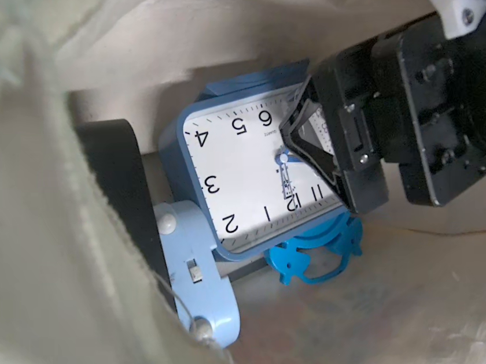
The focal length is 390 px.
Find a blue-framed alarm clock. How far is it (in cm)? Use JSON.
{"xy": [261, 195], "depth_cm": 26.1}
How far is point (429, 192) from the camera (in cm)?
15.3
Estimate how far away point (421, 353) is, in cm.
22.8
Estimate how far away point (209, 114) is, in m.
0.249
